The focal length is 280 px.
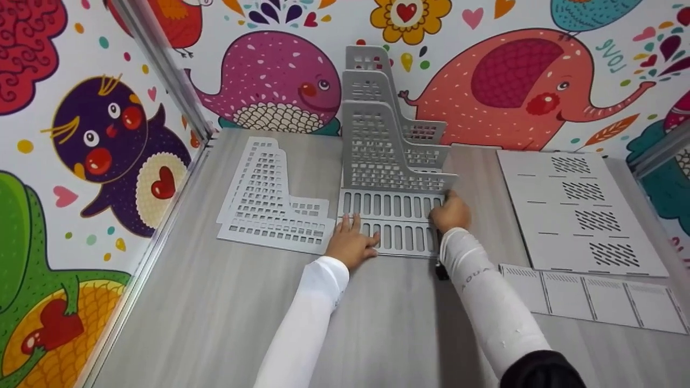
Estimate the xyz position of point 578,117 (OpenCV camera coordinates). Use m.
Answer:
(0.545, -0.168, 0.656)

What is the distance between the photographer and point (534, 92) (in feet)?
2.043

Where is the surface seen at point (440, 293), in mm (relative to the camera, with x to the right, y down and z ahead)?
(190, 208, 560)

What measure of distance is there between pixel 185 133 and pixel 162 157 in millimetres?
115

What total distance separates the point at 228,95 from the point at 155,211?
339 millimetres

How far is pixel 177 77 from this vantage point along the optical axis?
680mm

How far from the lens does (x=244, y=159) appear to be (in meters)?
0.747

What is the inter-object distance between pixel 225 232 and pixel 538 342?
1.929 feet

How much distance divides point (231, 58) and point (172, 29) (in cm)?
12.2

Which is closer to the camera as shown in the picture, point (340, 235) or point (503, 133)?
point (340, 235)

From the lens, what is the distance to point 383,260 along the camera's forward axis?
0.595m

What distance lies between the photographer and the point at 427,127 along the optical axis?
729 mm

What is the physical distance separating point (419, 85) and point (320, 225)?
1.282 feet

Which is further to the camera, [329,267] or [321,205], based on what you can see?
[321,205]

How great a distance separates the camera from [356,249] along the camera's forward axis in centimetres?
53.4

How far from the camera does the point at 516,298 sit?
382 mm

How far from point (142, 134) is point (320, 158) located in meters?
0.407

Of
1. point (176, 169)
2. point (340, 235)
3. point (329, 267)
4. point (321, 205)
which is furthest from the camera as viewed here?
point (176, 169)

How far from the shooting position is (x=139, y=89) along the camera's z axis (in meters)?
0.609

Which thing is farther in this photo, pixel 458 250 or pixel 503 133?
pixel 503 133

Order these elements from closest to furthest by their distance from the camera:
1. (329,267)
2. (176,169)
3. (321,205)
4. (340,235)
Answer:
(329,267), (340,235), (321,205), (176,169)

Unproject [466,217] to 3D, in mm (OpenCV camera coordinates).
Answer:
(257, 61, 594)

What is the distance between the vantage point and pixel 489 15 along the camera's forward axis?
1.667 ft
